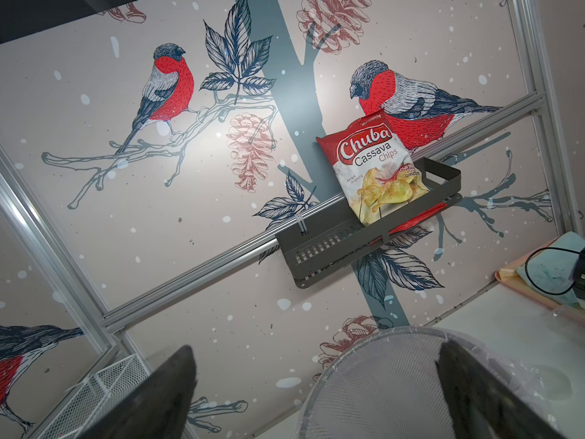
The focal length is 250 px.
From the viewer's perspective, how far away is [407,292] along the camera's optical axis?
0.69 metres

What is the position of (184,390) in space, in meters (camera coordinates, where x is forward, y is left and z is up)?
(0.092, 0.038, -0.057)

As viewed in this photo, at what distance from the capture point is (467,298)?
27.72 inches

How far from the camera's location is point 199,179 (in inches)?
22.86

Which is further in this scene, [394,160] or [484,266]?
[484,266]

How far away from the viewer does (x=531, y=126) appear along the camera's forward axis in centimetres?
64.6

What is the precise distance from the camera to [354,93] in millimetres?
599

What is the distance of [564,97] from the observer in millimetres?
579

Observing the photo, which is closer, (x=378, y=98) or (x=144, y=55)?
(x=144, y=55)

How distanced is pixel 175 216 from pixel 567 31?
1003 millimetres

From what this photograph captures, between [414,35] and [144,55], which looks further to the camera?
[414,35]

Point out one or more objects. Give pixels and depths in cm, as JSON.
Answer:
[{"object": "chips bag", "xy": [374, 167], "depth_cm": 52.4}, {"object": "bin", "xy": [381, 381], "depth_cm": 35.8}]

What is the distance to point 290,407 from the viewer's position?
0.68m

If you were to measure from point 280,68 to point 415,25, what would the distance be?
0.36 meters

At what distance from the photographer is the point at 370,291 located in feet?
2.22

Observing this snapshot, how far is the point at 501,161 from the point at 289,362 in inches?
31.46

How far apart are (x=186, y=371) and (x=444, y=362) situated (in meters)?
0.10

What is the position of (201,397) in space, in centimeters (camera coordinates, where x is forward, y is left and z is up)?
(64.6, 22.4, -41.5)
